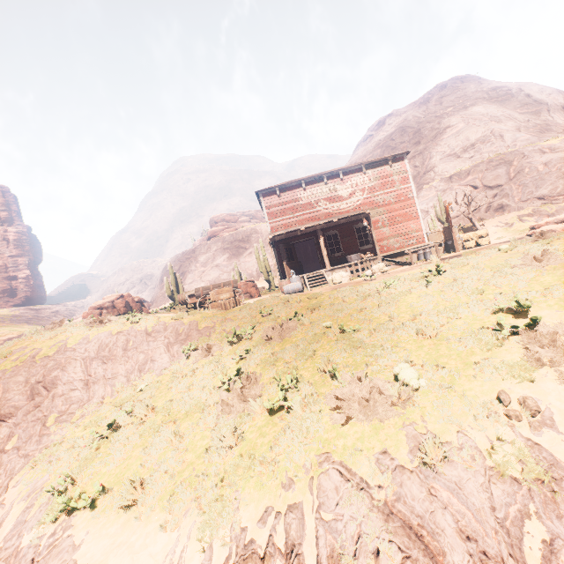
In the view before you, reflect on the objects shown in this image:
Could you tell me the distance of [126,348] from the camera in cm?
1191

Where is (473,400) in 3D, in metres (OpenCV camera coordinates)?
(3.16, 1.95, 4.65)

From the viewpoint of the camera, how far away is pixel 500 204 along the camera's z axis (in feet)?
90.6

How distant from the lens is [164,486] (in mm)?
5504

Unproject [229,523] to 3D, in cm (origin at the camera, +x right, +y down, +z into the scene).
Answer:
(-81, 374, 438)

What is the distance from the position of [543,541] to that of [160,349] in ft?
39.2

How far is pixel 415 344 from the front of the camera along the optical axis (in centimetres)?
684

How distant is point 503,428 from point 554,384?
1.29 metres

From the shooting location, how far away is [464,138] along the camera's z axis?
4016 cm

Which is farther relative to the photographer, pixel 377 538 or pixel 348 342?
pixel 348 342

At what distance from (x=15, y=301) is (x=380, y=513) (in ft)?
258

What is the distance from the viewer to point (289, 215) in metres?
19.0

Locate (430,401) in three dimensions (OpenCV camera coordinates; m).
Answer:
(2.58, 2.07, 4.89)

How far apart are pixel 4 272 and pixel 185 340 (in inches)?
2748

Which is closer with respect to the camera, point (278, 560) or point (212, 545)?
point (278, 560)

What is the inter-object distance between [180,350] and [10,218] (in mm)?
74824

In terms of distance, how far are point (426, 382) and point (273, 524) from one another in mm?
3514

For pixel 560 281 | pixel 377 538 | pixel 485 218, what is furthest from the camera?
pixel 485 218

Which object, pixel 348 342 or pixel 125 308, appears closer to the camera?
pixel 348 342

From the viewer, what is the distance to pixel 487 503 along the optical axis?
11.6ft

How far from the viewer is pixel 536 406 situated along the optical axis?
416 centimetres

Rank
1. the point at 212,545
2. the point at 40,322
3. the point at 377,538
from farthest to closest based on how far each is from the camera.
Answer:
the point at 40,322, the point at 212,545, the point at 377,538

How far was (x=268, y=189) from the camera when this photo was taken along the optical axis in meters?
19.0
